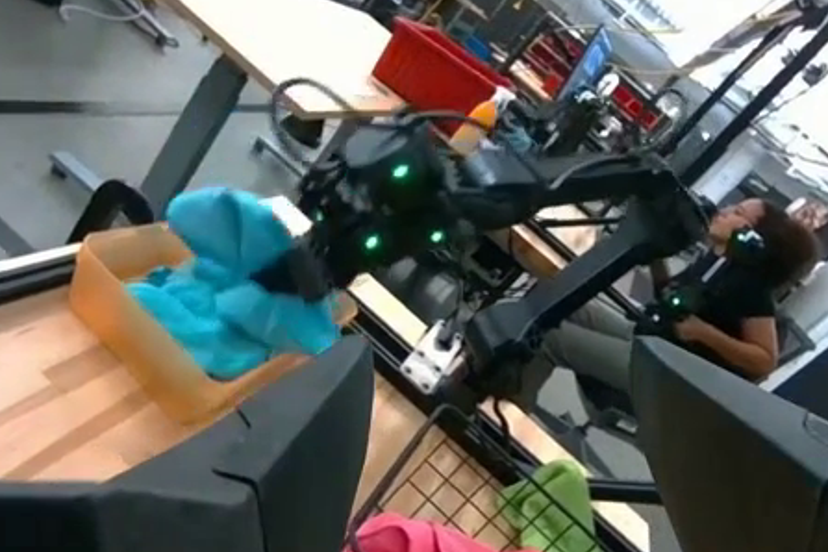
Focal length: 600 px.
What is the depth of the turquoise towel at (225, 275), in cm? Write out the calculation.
Actual span ≈ 17.0 cm
Edges: (167, 216), (297, 350)
Span in the image = √((297 − 167)² + (350 − 216)²) = 187 px
Distance = focal length × actual span ÷ span in the image = 600 × 17.0 ÷ 187 = 54.5 cm
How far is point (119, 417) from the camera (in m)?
0.485
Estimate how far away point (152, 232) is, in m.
0.588
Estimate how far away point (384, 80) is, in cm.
205.6
